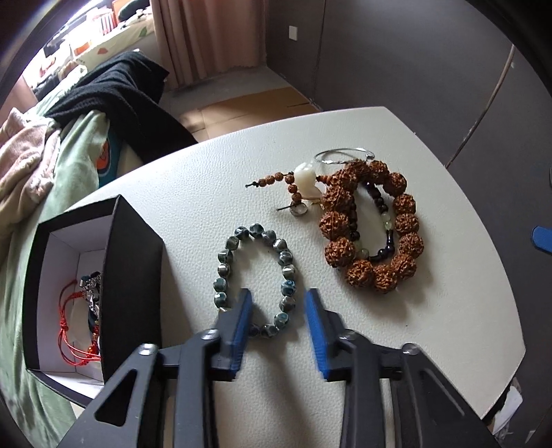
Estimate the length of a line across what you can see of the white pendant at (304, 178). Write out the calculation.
True size ≈ 2.6 cm
Endpoints: (300, 164), (311, 200)
Size in the image = √((311 − 300)² + (200 − 164)²) = 38 px
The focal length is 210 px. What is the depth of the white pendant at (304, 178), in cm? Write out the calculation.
Distance = focal length × true size / size in the image = 210 × 2.6 / 38 = 14.4 cm
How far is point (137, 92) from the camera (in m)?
0.41
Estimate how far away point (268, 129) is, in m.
0.19
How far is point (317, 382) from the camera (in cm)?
10.3
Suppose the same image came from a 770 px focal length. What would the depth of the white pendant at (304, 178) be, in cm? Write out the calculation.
Distance = focal length × true size / size in the image = 770 × 2.6 / 38 = 52.7 cm
